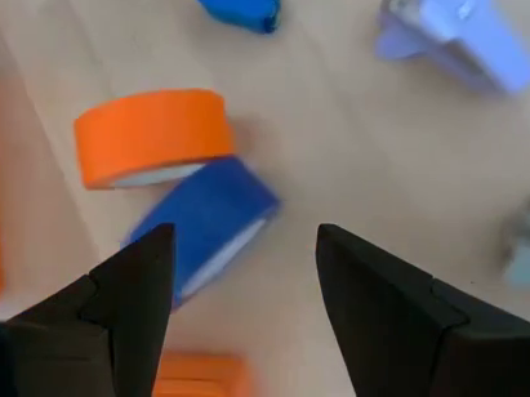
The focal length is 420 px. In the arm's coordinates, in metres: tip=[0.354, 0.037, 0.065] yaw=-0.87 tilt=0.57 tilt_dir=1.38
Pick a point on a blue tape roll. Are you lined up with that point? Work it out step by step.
Blue tape roll: pixel (203, 228)
Where the gripper would land: (295, 227)
Gap right in the picture ≈ -0.019 m
Gap up in the picture ≈ 0.003 m
Picture right, in the arm's axes = (cos(yaw), sin(yaw)) = (cos(-0.87), sin(-0.87)) = (0.645, -0.764)
Picture up, in the arm's axes = (-sin(yaw), cos(yaw)) = (0.764, 0.645)
Move = gap right × picture right + gap up × picture up = -0.019 × (0.645, -0.764) + 0.003 × (0.764, 0.645) = (-0.010, 0.016) m
Target = tip + move = (0.354, 0.037) + (-0.010, 0.016) = (0.344, 0.053) m
Distance to move = √((-0.010)² + 0.016²) = 0.019 m
Lined up (within 0.02 m)? 0.019 < 0.02, so yes
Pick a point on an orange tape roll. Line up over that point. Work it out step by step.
Orange tape roll: pixel (154, 152)
Where the gripper would land: (295, 227)
Gap right in the picture ≈ -0.035 m
Gap up in the picture ≈ 0.027 m
Picture right, in the arm's axes = (cos(yaw), sin(yaw)) = (cos(-0.87), sin(-0.87)) = (0.645, -0.764)
Picture up, in the arm's axes = (-sin(yaw), cos(yaw)) = (0.764, 0.645)
Move = gap right × picture right + gap up × picture up = -0.035 × (0.645, -0.764) + 0.027 × (0.764, 0.645) = (-0.002, 0.044) m
Target = tip + move = (0.354, 0.037) + (-0.002, 0.044) = (0.352, 0.081) m
Distance to move = √((-0.002)² + 0.044²) = 0.044 m
Lined up already (within 0.02 m)? 0.044 ≥ 0.02, so no
